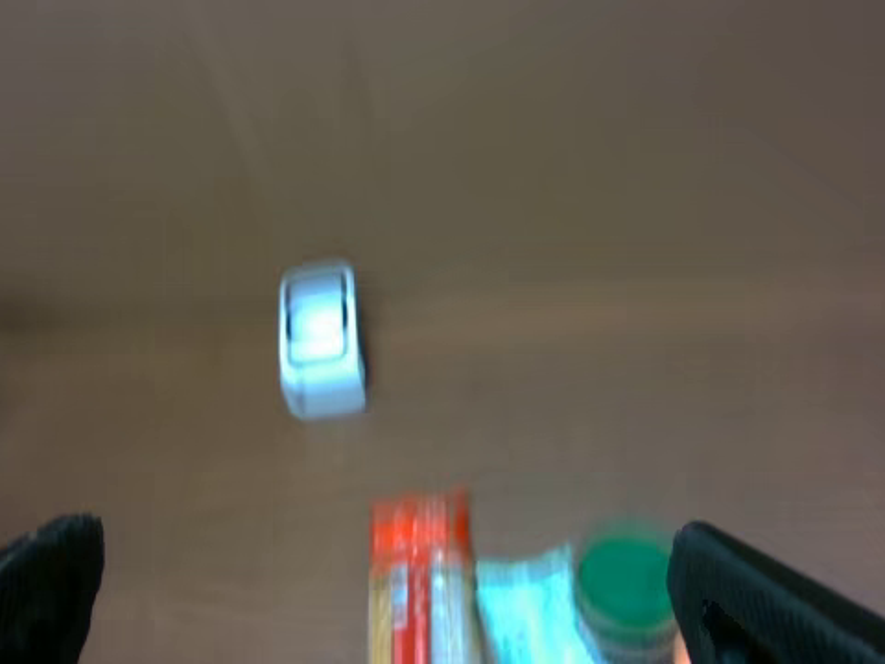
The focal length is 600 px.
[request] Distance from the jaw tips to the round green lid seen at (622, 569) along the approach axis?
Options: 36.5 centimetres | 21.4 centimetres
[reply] 21.4 centimetres
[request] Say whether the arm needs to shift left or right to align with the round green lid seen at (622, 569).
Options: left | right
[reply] right
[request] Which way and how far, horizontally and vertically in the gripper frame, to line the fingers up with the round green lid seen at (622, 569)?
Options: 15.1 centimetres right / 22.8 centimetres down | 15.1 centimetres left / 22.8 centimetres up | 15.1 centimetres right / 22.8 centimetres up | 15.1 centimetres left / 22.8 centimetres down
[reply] 15.1 centimetres right / 22.8 centimetres down
